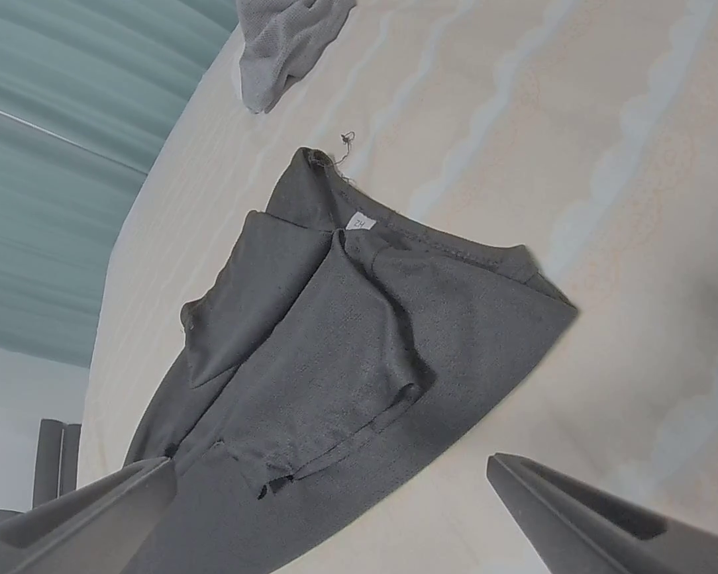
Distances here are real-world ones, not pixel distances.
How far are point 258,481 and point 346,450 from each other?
76 millimetres

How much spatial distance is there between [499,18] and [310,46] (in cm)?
22.3

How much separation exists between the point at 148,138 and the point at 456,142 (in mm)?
1696

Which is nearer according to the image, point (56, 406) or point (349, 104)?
point (349, 104)

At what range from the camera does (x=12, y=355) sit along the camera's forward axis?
166.3 centimetres

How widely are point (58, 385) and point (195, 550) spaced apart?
2595 millimetres

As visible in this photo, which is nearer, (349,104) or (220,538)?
(220,538)

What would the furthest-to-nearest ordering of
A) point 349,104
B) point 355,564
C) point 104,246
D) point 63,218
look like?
point 104,246
point 63,218
point 349,104
point 355,564

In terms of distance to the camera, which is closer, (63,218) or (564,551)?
(564,551)

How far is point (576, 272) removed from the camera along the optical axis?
4.72 inches

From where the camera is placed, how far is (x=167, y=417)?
0.32 meters

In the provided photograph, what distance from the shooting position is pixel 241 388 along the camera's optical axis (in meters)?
0.23

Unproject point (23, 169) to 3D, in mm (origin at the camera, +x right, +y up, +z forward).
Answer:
(-1603, 586, 1145)

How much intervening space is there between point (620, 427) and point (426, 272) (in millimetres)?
102

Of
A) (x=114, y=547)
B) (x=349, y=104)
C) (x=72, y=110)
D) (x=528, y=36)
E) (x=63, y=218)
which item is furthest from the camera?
(x=63, y=218)

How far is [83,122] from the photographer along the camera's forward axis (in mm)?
1167

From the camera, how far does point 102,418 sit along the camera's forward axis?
0.56 m

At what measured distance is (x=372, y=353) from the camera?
161 mm

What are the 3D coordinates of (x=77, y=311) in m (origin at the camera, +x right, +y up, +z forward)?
(-1.838, -0.156, 1.808)

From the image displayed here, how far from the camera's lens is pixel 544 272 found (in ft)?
0.42

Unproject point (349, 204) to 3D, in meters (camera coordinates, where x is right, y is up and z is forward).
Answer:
(-0.006, 0.053, 0.216)

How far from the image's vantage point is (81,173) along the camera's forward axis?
51.65 inches

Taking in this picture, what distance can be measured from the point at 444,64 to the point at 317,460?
0.827 feet
